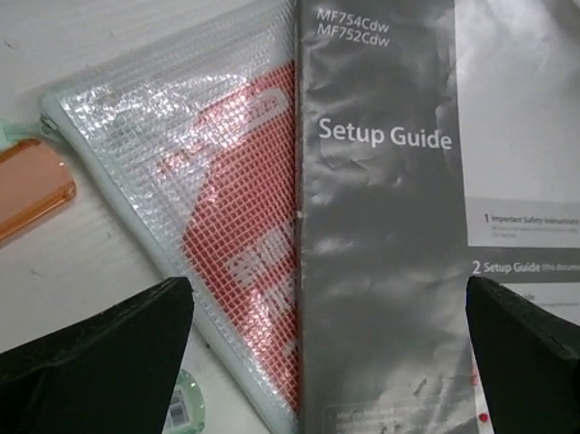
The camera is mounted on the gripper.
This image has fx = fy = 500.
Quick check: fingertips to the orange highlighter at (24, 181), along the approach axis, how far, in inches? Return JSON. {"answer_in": 2.0}
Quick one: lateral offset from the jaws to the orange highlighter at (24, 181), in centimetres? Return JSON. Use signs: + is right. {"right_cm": -11.4}
